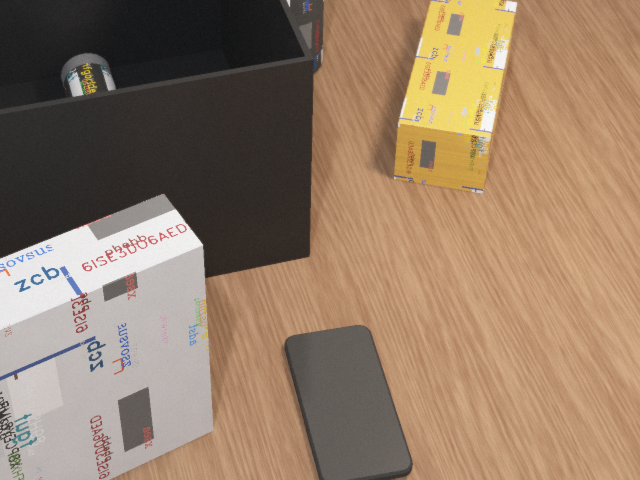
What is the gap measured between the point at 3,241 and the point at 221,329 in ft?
0.632

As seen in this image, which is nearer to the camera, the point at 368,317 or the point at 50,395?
the point at 50,395

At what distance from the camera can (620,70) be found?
4.731 ft

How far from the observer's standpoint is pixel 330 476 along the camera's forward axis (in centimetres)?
109.0

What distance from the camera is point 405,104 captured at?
1293 mm

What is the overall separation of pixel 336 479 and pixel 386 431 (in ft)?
0.196

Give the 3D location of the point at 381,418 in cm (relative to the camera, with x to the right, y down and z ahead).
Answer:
(4.8, 13.9, 112.9)

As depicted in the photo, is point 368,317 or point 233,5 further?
point 233,5

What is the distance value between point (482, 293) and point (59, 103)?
1.312 ft

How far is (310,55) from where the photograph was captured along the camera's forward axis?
110.2cm

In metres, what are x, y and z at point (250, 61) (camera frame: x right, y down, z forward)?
(-0.063, -0.163, 1.317)

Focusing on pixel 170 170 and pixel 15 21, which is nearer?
pixel 170 170

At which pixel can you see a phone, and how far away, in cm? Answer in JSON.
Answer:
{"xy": [347, 405], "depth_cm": 113.7}

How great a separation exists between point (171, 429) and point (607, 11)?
0.698 metres

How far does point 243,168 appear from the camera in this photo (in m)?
1.159

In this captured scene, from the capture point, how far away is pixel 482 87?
4.302 feet

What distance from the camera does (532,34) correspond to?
1.479 meters

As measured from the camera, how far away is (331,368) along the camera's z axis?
1.162 metres
